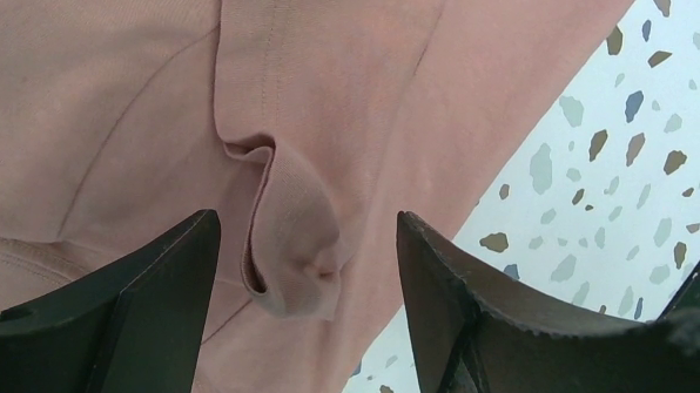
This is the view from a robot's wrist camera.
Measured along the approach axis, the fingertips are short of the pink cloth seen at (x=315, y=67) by 7 centimeters.
